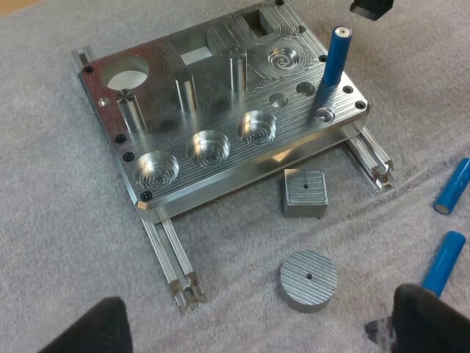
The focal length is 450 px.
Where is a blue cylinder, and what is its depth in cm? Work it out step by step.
Position in the image: (341, 34)
Opposite edges: (328, 54), (346, 58)
Apparent size = sqrt((346 - 328)**2 + (58 - 54)**2) = 18 px
True size ~ 1.7 cm
Distance from the camera = focal length * true size / apparent size = 450 * 1.7 / 18 = 42.5 cm
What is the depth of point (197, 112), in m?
0.43
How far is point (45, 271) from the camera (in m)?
0.42
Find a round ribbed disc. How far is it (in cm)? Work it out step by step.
Position in the image: (309, 275)
Opposite edges: (308, 250), (308, 312)
Apparent size = 312 - 250 = 62 px
True size ~ 5.2 cm
Distance from the camera = focal length * true size / apparent size = 450 * 5.2 / 62 = 37.7 cm
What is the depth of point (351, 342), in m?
0.39
